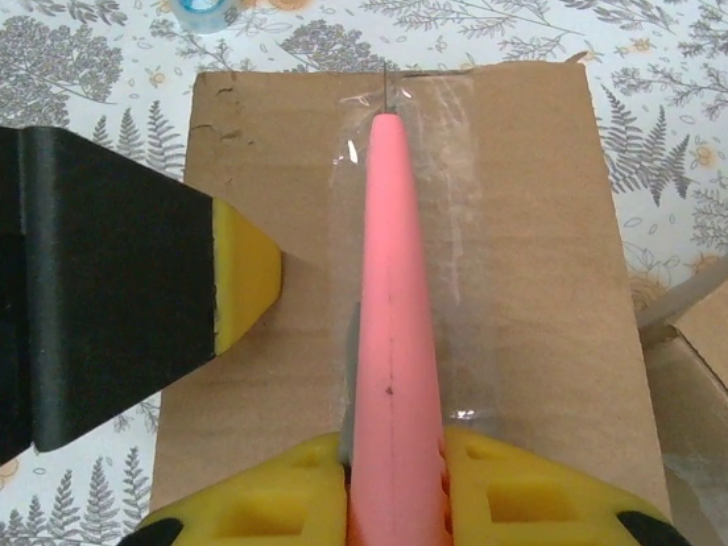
The straight-line distance between the surface at (x=650, y=459) and the surface at (x=346, y=144) is 128 mm.
Looking at the surface at (x=650, y=459) and the surface at (x=346, y=144), the one further back is the surface at (x=346, y=144).
The photo places the surface at (x=609, y=435) at a depth of 139 mm.
